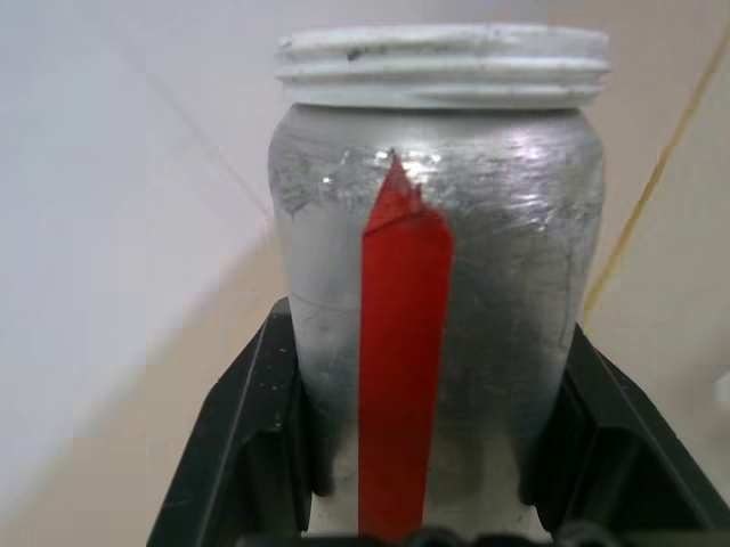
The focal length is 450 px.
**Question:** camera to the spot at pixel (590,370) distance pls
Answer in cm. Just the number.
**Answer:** 7

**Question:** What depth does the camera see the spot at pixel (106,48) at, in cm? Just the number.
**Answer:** 43

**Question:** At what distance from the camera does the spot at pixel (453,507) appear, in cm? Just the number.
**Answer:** 7

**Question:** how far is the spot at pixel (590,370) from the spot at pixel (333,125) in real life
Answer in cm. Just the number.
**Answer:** 5

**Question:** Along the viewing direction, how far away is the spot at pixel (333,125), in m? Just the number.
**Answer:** 0.06

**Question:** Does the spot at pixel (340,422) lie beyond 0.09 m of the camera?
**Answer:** Nope.

